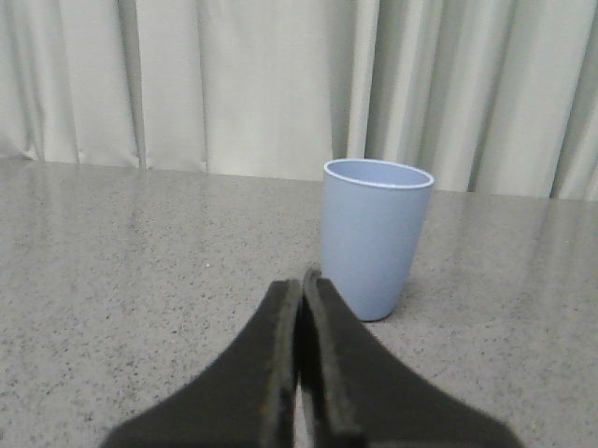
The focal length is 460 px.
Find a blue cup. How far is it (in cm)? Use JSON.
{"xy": [375, 205], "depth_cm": 29.2}
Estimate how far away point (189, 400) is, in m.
0.065
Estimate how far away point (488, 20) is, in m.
0.641
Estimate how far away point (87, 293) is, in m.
0.335
